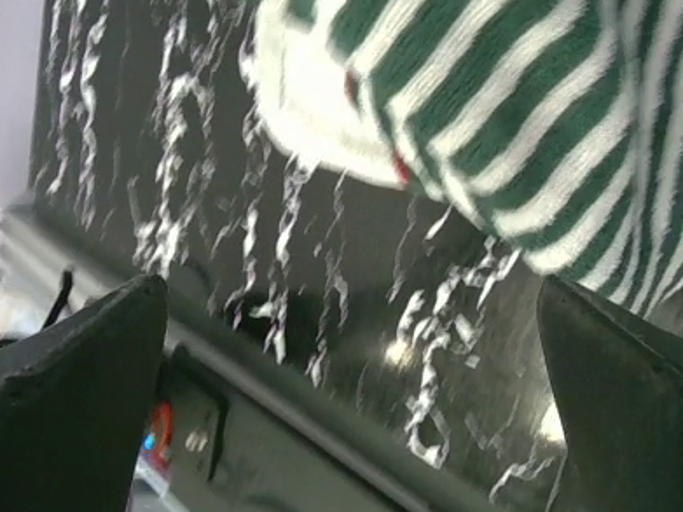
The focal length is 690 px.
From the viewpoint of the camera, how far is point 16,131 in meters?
0.708

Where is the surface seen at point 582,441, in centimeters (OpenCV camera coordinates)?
(4.4, 3.3, 12.4)

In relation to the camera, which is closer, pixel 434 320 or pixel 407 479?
pixel 434 320

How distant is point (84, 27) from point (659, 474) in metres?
0.610

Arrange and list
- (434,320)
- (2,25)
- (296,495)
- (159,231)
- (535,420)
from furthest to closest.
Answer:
(2,25), (159,231), (296,495), (434,320), (535,420)

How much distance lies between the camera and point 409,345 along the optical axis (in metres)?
0.379

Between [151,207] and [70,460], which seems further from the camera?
[151,207]

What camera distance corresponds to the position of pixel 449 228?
1.159 feet

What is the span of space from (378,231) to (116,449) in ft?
0.900

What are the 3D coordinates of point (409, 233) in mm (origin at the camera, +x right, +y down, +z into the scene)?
(37, -13, 370)

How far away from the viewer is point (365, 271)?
0.396 metres

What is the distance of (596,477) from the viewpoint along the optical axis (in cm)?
11.8

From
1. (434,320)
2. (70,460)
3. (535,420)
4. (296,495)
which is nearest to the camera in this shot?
(70,460)

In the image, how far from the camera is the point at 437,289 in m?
0.362

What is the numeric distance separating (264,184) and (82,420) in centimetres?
34.7

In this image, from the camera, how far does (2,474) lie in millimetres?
85

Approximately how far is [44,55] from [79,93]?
0.268 ft

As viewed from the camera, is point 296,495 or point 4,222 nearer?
point 296,495

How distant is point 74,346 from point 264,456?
15.14 inches

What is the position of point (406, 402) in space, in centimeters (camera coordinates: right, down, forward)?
(3.6, 8.1, 38.5)

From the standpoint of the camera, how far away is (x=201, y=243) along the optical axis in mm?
501

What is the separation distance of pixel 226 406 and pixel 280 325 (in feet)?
0.277

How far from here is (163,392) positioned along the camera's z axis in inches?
21.09
